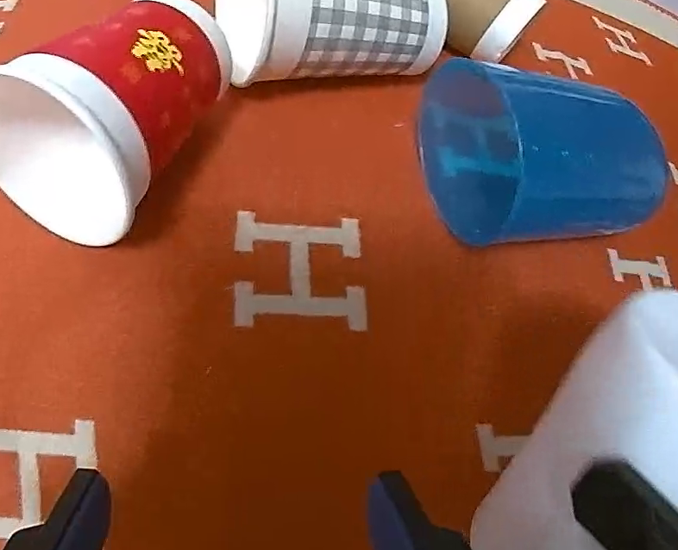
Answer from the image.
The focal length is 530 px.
how far apart pixel (387, 397) and pixel (492, 94)
Give it in centimeters.

11.4 cm

Would you say pixel (387, 397) or pixel (413, 34) is farther from the camera?

pixel (413, 34)

Between pixel (645, 157) and pixel (201, 89), what's closest to the camera?

pixel (201, 89)

What depth does the camera see pixel (492, 94) at (centimeters)?

17.8 cm

How far off is pixel (413, 34) from pixel (595, 140) (centimeters)?

8.9 cm

Next, the distance between pixel (79, 270) and pixel (201, 89). Give it in centimeters.

7.9 cm

What is the depth value of pixel (595, 140) (centimeters)?

19.0 cm

